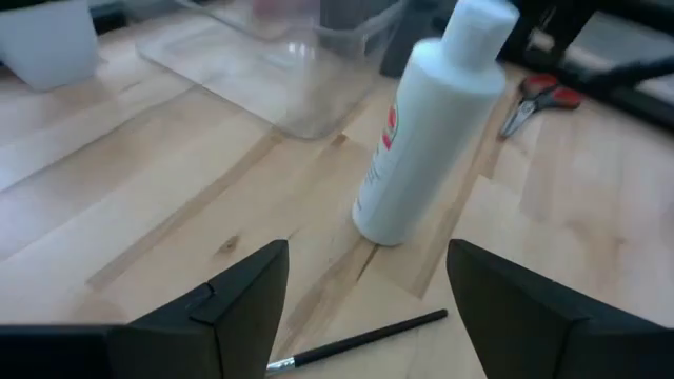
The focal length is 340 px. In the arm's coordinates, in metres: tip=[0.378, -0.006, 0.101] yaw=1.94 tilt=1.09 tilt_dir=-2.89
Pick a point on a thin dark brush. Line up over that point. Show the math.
Thin dark brush: at (358, 342)
Going straight down, the gripper lands at: (317, 353)
Gap right in the picture ≈ 0.023 m
Gap up in the picture ≈ 0.007 m
Picture right, in the arm's axes = (cos(yaw), sin(yaw)) = (cos(1.94), sin(1.94)) = (-0.361, 0.933)
Picture up, in the arm's axes = (-sin(yaw), cos(yaw)) = (-0.933, -0.361)
Move = gap right × picture right + gap up × picture up = 0.023 × (-0.361, 0.933) + 0.007 × (-0.933, -0.361) = (-0.015, 0.019) m
Goal = tip + move = (0.378, -0.006) + (-0.015, 0.019) = (0.363, 0.013) m
Distance to move = √((-0.015)² + 0.019²) = 0.024 m
Lined up already (within 0.02 m)? 0.024 ≥ 0.02, so no
